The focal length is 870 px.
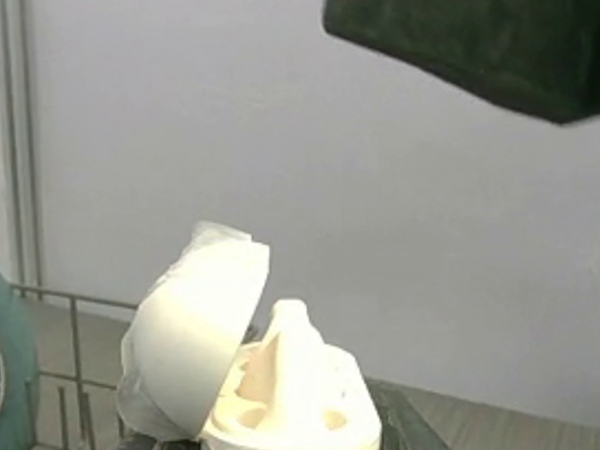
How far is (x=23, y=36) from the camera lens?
959 millimetres

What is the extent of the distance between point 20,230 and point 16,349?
1.504ft

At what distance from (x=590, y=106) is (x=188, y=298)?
0.513 ft

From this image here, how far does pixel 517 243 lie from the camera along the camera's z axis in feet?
2.647

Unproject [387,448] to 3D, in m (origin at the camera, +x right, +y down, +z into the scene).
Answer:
(0.011, 0.029, 0.111)

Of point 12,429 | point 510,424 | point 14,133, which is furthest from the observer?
point 14,133

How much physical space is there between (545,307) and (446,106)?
0.209 m

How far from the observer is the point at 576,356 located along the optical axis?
2.656ft

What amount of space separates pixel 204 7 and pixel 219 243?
0.784 meters

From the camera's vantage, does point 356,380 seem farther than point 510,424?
No

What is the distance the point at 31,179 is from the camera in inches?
39.48

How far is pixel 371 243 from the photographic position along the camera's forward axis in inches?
33.94

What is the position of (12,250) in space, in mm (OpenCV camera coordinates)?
(-337, 31, 1020)

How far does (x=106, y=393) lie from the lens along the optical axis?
2.646 feet

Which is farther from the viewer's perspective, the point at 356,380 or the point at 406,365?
the point at 406,365

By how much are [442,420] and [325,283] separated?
187 millimetres

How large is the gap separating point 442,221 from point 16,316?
411mm

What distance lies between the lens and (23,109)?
0.976m

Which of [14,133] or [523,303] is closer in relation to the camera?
[523,303]

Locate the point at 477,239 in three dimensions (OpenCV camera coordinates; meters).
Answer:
(0.168, 0.015, 0.821)

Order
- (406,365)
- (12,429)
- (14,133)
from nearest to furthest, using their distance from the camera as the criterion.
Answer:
(12,429) < (406,365) < (14,133)

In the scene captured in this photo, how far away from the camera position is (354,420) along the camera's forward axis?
111mm

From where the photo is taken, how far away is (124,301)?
3.269 ft
